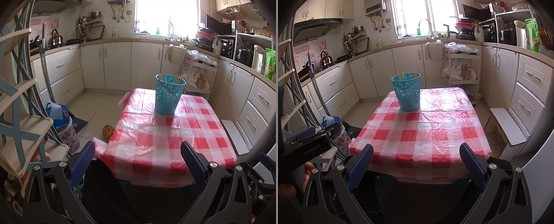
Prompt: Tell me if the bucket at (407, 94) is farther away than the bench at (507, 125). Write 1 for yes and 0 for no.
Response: 0

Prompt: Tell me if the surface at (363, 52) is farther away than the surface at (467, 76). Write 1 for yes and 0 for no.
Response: 1

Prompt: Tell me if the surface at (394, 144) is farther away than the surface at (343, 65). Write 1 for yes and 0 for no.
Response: 0

